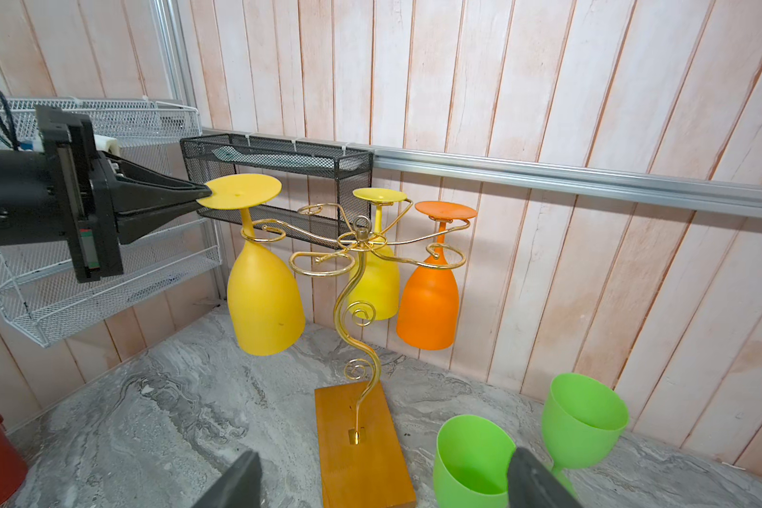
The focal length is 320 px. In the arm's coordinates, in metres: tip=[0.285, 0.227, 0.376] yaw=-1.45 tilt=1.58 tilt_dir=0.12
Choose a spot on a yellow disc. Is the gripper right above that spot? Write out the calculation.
Yellow disc: at (237, 191)
Going straight down, the gripper lands: below the picture
Error right in the picture ~ -0.137 m
Error up in the picture ~ 0.235 m
Picture right, in the arm's axes = (cos(yaw), sin(yaw)) = (cos(-1.45), sin(-1.45)) = (0.121, -0.993)
Picture up, in the arm's axes = (-sin(yaw), cos(yaw)) = (0.993, 0.121)
Move = error right * picture right + error up * picture up = -0.137 * (0.121, -0.993) + 0.235 * (0.993, 0.121) = (0.217, 0.164) m
New position = tip + move = (0.285, 0.227) + (0.217, 0.164) = (0.502, 0.391) m
Distance to move = sqrt(0.217**2 + 0.164**2) = 0.272 m
Lined up (within 0.02 m)? 0.272 >= 0.02, so no
